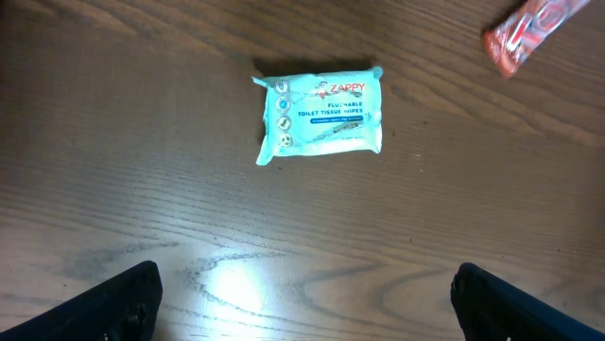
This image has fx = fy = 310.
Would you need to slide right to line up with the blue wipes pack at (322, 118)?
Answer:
Yes.
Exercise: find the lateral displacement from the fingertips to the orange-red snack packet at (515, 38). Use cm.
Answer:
23.1cm to the right.
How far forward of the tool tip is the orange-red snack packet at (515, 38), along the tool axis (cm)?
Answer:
Approx. 29.3cm.
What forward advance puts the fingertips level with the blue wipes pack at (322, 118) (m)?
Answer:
Approx. 0.197m.
